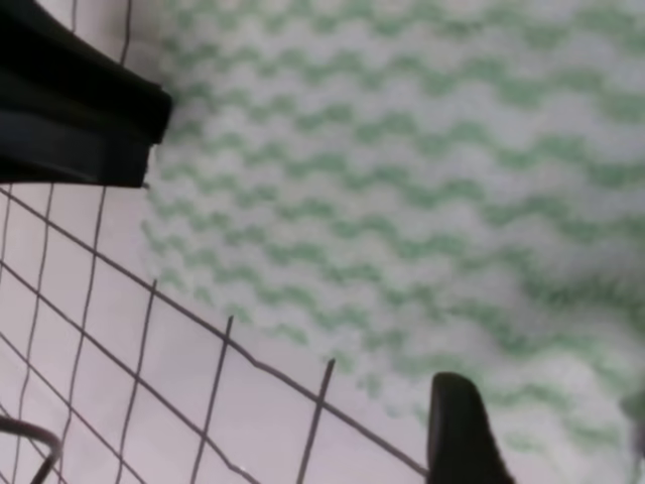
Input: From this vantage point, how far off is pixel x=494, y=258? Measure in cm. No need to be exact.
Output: 15 cm
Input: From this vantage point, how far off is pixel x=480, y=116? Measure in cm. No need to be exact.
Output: 15 cm
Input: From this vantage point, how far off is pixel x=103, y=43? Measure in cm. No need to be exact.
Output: 27 cm
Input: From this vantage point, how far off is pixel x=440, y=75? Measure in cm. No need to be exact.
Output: 16 cm
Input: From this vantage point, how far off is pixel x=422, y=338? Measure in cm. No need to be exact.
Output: 16 cm
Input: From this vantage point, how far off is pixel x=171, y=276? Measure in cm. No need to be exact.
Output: 24 cm
